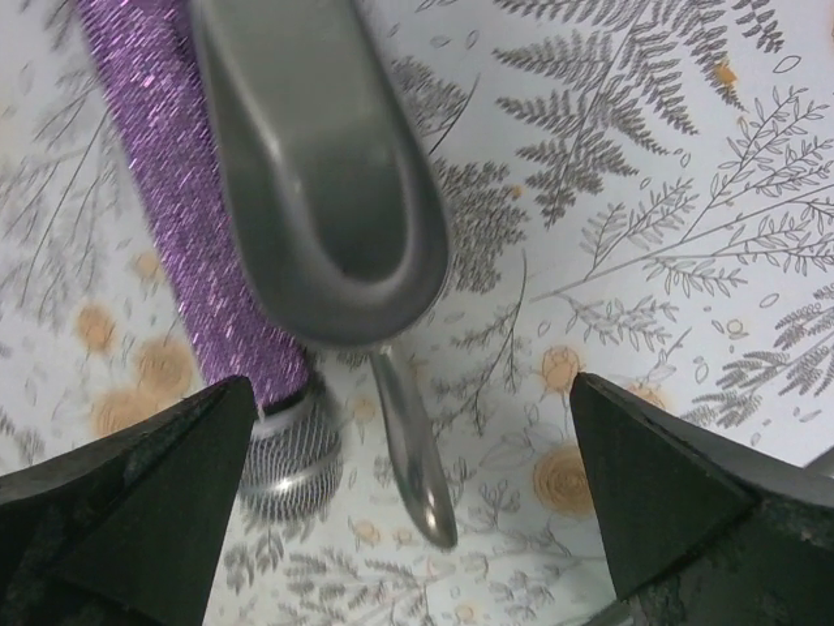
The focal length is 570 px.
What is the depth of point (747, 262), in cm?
22.7
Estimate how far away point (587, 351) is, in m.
0.25
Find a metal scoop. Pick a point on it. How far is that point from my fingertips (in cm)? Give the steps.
Where the fingertips would meet: pixel (411, 389), depth ≈ 14.9 cm
Metal scoop: pixel (334, 202), depth ≈ 20.5 cm
Ahead = object depth - fingertip depth = 20.5 - 14.9 = 5.6 cm
Right of the fingertips ≈ -2.8 cm
Down from the fingertips ≈ -6.1 cm
Total distance = √(ahead² + right² + down²) = √(5.6² + (-2.8)² + (-6.1)²) = 8.7 cm
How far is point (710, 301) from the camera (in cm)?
23.3
